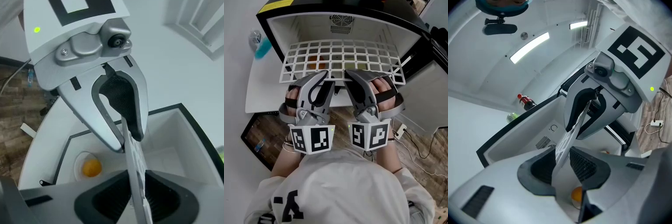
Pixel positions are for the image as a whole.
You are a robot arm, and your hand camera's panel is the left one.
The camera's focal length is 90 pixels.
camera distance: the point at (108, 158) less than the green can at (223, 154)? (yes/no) No.
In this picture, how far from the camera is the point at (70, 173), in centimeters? The camera is 28.3cm from the point at (70, 173).
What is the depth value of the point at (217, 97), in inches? Its depth is about 21.5in.
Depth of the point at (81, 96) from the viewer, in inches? 3.6in from the camera.
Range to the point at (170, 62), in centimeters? Close to 70.7cm.
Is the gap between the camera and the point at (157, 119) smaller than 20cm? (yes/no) No.
